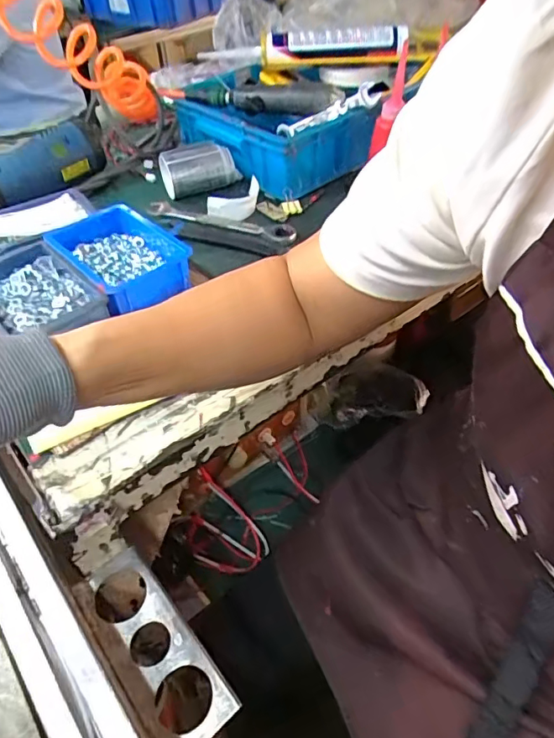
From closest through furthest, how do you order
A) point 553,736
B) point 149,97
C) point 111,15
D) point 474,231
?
point 474,231 → point 553,736 → point 149,97 → point 111,15

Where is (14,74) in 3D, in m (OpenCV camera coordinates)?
(-0.529, -0.596, 1.034)

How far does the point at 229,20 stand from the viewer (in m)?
0.879

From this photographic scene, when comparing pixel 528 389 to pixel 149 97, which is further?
pixel 149 97

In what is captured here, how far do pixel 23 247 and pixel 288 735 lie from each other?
0.577m

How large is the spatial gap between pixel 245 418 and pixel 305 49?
2.196ft

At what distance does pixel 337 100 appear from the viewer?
0.699 m

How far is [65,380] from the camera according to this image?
9.99 inches

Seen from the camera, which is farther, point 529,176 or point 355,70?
point 355,70

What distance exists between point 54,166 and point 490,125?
0.616 m

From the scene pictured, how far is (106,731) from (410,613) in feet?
0.893

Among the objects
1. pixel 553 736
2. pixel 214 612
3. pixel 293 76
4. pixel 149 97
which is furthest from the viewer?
pixel 293 76

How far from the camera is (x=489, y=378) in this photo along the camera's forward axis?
11.77 inches

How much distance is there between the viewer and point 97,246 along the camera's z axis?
56.1 cm

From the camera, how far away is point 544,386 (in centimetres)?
25.5

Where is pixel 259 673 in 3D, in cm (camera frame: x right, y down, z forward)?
(-1.9, 33.6, 56.4)

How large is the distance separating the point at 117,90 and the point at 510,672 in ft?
2.718

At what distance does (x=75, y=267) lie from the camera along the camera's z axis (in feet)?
1.670

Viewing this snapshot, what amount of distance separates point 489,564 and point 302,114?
0.623 m

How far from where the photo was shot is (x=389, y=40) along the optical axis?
81.0 cm

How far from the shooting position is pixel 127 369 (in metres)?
0.292

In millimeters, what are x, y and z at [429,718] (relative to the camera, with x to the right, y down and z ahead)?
(127, 292, 427)

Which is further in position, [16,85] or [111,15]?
[111,15]
